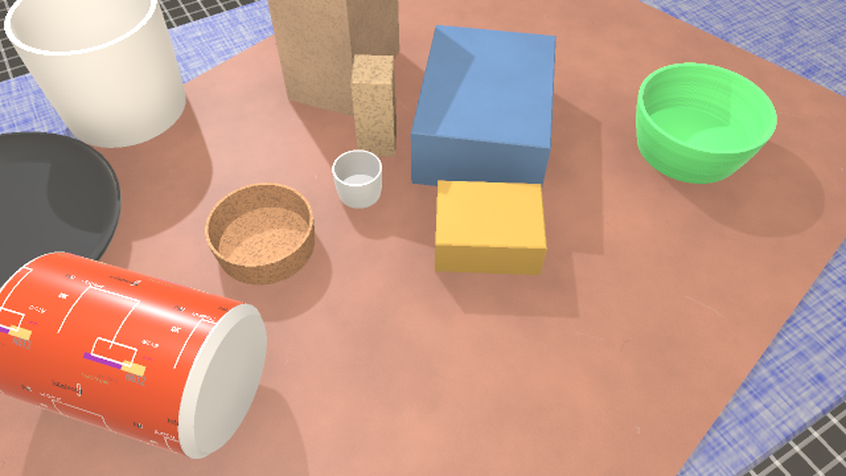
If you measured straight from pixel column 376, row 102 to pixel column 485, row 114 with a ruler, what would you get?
6.9 cm
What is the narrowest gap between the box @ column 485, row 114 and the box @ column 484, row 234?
1.2 cm
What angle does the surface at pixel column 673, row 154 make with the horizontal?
79 deg
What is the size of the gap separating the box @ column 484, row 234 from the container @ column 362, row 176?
3.7 cm
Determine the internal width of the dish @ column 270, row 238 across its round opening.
6.0 cm
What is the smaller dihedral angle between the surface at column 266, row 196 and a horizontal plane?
85 deg
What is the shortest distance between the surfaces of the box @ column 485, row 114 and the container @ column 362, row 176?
1.9 cm
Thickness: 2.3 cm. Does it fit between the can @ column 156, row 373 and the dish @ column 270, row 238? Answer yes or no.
yes
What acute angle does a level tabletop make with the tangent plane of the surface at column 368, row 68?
0 deg
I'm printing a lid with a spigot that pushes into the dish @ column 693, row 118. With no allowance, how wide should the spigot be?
8.2 cm
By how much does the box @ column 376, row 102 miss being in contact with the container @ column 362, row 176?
1.7 cm
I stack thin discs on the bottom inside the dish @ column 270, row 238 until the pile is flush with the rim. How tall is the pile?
2.0 cm
